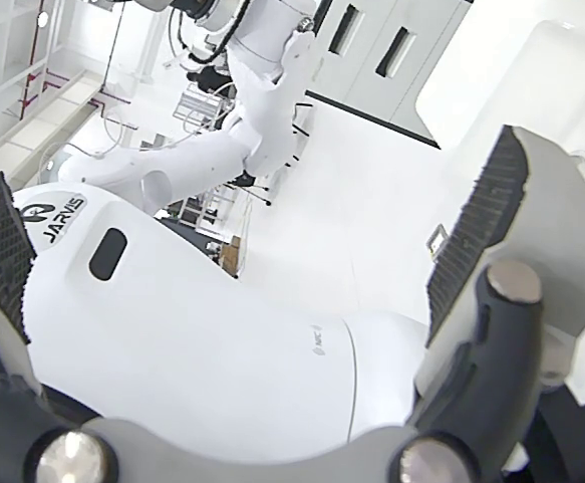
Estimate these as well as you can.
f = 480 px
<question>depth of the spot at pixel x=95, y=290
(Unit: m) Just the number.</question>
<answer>0.410</answer>
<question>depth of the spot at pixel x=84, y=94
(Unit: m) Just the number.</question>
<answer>6.161</answer>
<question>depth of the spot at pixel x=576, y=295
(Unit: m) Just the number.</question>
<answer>0.087</answer>
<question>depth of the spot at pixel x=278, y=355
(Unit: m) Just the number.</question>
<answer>0.483</answer>
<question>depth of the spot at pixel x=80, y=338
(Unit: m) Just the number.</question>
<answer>0.383</answer>
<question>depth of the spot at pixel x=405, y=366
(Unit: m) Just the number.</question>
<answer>0.508</answer>
